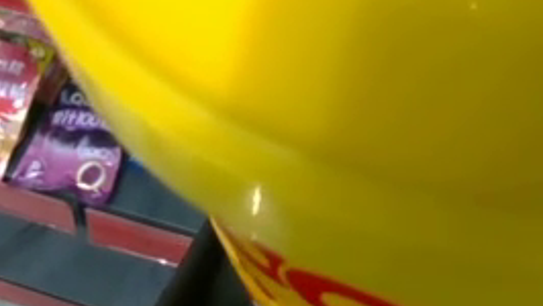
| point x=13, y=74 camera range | 79.2 cm |
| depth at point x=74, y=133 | 76.6 cm |
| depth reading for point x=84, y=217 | 74.9 cm |
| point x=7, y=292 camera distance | 115.9 cm |
